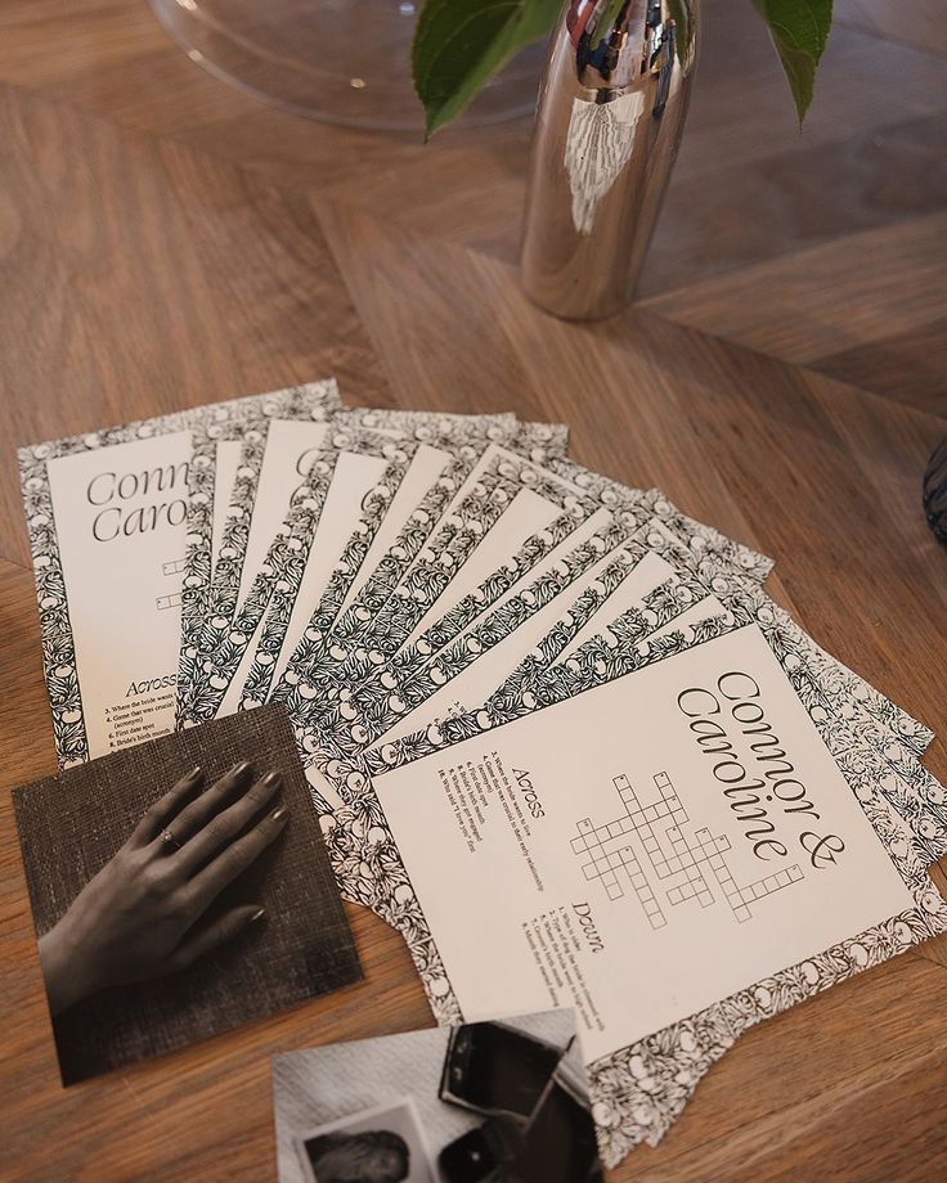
Along the viewing direction, how far away is the black and white photograph at (179, 891), in cm?
60.6 centimetres.
